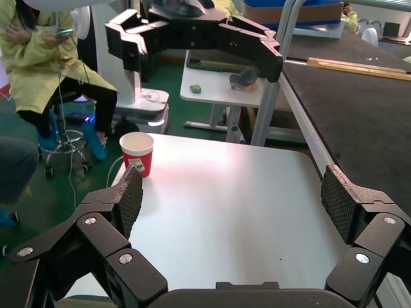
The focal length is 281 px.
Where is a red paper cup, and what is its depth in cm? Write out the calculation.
Location: (135, 150)
Edge pixels: (122, 152), (152, 156)
Apparent size = sqrt((152 - 122)^2 + (156 - 152)^2) = 30 px
Real size ≈ 7.8 cm
Depth = focal length * real size / apparent size = 281 * 7.8 / 30 = 73.1 cm
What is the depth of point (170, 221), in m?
0.668
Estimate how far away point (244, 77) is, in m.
1.528
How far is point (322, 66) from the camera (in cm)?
103.5
